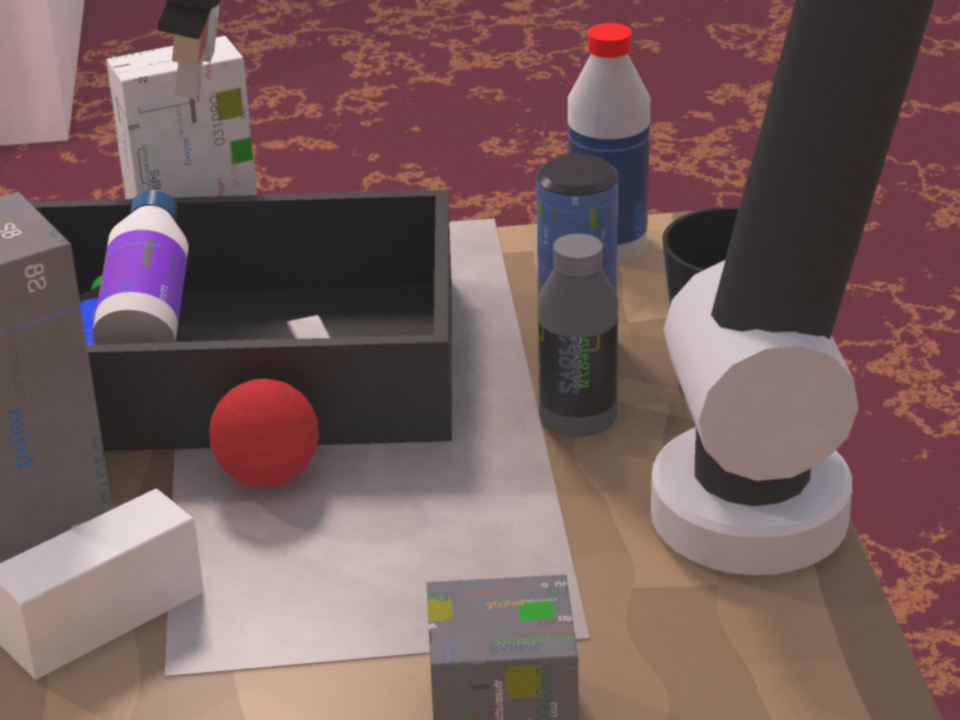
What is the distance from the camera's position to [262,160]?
3106 millimetres

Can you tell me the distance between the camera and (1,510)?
3.798 feet

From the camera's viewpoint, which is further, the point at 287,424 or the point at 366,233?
the point at 366,233

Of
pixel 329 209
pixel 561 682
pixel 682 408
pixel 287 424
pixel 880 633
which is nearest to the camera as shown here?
pixel 561 682

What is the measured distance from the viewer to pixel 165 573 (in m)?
1.125

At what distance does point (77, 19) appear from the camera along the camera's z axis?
3.499m

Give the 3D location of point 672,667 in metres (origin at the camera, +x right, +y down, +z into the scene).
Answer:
(0.105, 0.168, 1.090)

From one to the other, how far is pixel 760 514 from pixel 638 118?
369 mm

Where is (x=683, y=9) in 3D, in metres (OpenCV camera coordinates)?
(0.362, -0.624, 3.559)

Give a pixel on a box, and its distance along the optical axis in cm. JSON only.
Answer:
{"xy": [502, 649], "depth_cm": 100.1}

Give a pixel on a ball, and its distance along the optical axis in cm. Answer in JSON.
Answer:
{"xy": [263, 433], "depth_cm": 119.4}

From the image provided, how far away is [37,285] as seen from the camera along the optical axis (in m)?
1.103

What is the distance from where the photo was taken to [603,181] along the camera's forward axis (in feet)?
4.205

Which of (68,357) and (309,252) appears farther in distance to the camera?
(309,252)

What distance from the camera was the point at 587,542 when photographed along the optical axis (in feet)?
3.884

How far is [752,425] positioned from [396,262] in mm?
397

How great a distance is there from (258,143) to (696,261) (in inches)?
76.13

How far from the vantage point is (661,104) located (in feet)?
10.616

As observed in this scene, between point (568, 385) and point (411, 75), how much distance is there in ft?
7.105
